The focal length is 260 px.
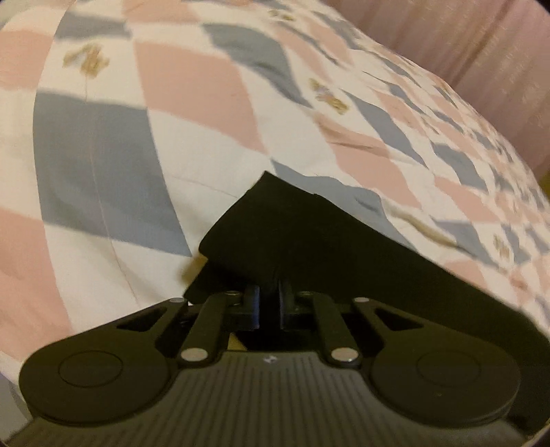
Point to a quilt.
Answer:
[206,86]

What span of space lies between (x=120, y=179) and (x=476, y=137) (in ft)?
3.444

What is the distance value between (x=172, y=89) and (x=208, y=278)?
0.185m

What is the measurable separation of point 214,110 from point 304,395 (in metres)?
0.248

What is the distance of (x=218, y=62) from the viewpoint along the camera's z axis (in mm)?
267

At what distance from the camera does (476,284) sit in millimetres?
283

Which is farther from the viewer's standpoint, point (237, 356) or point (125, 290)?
point (125, 290)

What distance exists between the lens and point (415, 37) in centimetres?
117.4

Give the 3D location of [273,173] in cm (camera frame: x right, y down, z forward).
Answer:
(0.3, -4.4, 25.2)

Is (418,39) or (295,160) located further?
(418,39)

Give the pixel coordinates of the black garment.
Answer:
(309, 233)

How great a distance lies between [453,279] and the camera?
242 millimetres

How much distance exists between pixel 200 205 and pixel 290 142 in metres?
0.140

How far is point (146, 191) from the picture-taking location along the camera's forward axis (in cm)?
18.1

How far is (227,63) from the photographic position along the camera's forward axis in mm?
274

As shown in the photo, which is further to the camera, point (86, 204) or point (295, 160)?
point (295, 160)

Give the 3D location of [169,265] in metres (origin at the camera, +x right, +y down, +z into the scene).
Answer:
(-0.073, 0.035, 0.174)

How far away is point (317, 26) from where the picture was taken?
566 mm

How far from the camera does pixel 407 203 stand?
33.3 cm
